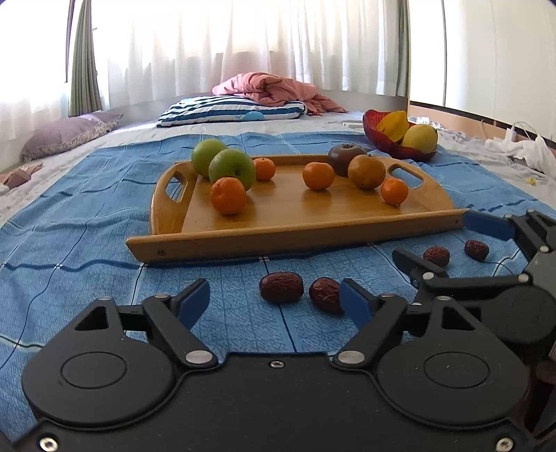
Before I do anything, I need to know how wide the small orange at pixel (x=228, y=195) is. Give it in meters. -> 0.038 meters
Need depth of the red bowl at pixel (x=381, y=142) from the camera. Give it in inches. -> 22.7 inches
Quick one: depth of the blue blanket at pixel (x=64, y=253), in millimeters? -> 217 millimeters
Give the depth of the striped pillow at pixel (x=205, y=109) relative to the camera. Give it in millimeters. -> 1107 millimeters
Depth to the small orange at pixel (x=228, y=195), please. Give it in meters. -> 0.268 meters
